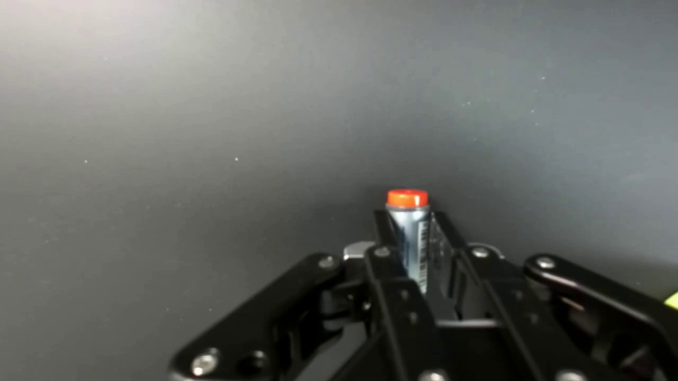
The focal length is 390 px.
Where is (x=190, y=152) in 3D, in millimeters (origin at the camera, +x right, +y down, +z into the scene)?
(-69, -19, 180)

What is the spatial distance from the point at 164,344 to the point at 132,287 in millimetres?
33

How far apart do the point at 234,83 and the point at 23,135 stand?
0.10 m

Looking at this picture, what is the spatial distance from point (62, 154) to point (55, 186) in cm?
1.5

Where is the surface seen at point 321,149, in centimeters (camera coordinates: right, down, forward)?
(-0.9, -2.0, 17.8)

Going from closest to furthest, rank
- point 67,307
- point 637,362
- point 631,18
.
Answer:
1. point 637,362
2. point 631,18
3. point 67,307

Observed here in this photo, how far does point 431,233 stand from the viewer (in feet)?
0.54

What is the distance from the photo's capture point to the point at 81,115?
0.18m

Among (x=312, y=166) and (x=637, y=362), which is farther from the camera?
(x=312, y=166)

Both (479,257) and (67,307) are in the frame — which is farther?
(67,307)

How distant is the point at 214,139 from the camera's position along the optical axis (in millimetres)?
179

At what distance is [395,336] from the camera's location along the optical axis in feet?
0.27

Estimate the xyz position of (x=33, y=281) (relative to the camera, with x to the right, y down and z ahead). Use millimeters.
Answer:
(-150, 44, 190)

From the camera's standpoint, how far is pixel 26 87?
0.585 ft

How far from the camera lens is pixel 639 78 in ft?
0.56

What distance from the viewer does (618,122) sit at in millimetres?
172

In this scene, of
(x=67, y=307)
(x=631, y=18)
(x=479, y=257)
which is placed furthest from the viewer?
(x=67, y=307)

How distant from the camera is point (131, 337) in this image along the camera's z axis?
0.19 metres

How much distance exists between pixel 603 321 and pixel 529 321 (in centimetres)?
3.1

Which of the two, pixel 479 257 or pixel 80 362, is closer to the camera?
pixel 479 257

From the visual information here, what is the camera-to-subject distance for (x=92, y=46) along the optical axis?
17.5 centimetres

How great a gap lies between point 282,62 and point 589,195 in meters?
0.15

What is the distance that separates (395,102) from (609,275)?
0.421 ft
